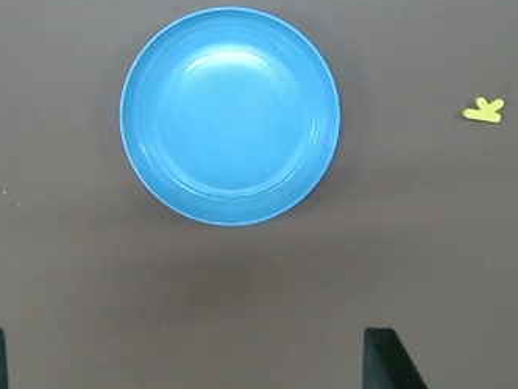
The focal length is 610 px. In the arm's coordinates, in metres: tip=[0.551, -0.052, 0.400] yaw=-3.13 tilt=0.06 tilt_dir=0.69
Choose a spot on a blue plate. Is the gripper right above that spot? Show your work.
Blue plate: pixel (228, 105)
Where the gripper would land: (234, 126)
Offset right in the image ≈ -0.006 m
Offset up in the image ≈ 0.019 m
Image right, in the arm's axes = (cos(yaw), sin(yaw)) = (cos(-3.13), sin(-3.13)) = (-1.000, -0.012)
Image up, in the arm's axes = (-sin(yaw), cos(yaw)) = (0.012, -1.000)
Move = offset right * image right + offset up * image up = -0.006 * (-1.000, -0.012) + 0.019 * (0.012, -1.000) = (0.006, -0.019) m
Target = tip + move = (0.551, -0.052) + (0.006, -0.019) = (0.557, -0.071) m
Distance to move = sqrt(0.006^2 + (-0.019)^2) = 0.01992 m
Lined up (within 0.02 m)? 0.01992 < 0.02, so yes
